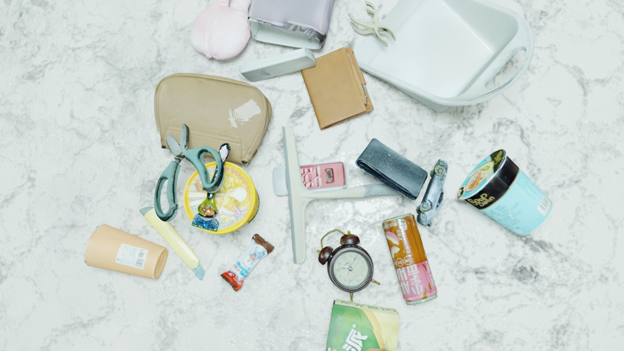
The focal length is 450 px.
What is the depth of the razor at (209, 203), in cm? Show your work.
Edges: (229, 144), (201, 228)
True span across the line of sight ≈ 14.1 cm
Span in the image = √((229 − 201)² + (228 − 144)²) = 89 px
Depth = focal length × true span ÷ span in the image = 450 × 14.1 ÷ 89 = 71.3 cm
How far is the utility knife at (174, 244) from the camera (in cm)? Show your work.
Edges: (144, 207), (204, 274)
True span across the line of sight ≈ 16.5 cm
Span in the image = √((204 − 144)² + (274 − 207)²) = 90 px
Depth = focal length × true span ÷ span in the image = 450 × 16.5 ÷ 90 = 82.5 cm
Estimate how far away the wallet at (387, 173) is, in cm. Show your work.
Edges: (363, 151), (421, 188)
True span across the line of sight ≈ 12.1 cm
Span in the image = √((421 − 363)² + (188 − 151)²) = 69 px
Depth = focal length × true span ÷ span in the image = 450 × 12.1 ÷ 69 = 78.9 cm
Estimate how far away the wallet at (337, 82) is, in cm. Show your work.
Edges: (323, 55), (348, 119)
True span across the line of sight ≈ 12.8 cm
Span in the image = √((348 − 323)² + (119 − 55)²) = 69 px
Depth = focal length × true span ÷ span in the image = 450 × 12.8 ÷ 69 = 83.5 cm
